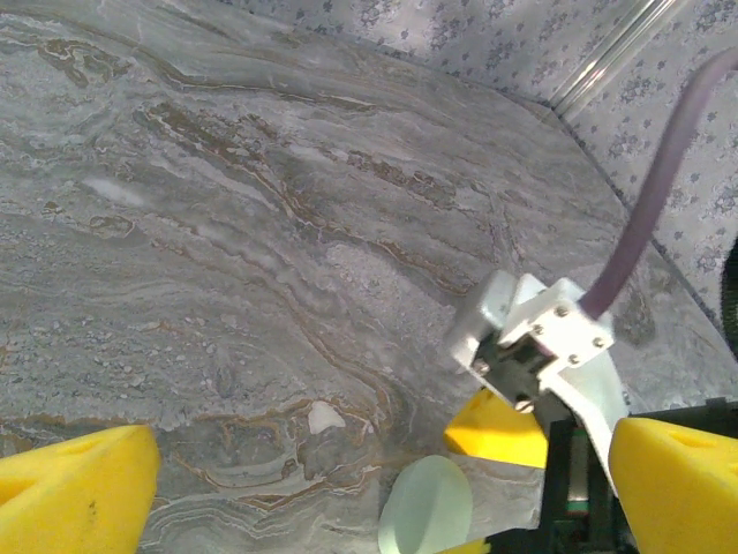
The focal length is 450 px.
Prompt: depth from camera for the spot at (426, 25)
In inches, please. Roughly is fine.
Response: I'd say 23 inches.

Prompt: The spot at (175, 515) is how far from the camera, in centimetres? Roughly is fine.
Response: The spot at (175, 515) sits about 19 centimetres away.

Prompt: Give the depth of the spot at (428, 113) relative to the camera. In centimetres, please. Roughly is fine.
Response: 53 centimetres, roughly.

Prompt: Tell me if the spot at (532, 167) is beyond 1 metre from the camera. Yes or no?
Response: No

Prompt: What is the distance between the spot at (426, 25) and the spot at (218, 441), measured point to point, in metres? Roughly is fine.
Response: About 0.57 metres, straight-line.

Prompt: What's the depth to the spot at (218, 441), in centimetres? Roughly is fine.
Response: That's 22 centimetres.

